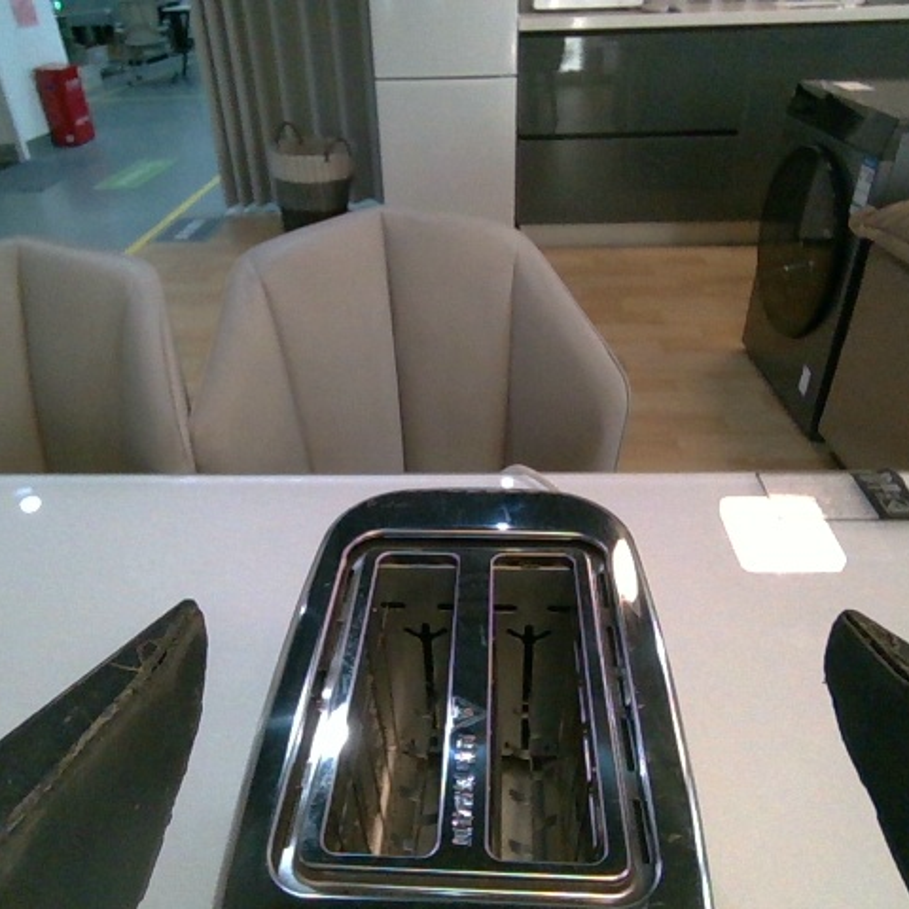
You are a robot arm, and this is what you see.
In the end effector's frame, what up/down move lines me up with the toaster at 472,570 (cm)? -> down: 13.8 cm
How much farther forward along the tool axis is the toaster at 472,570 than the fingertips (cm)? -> approx. 19.0 cm
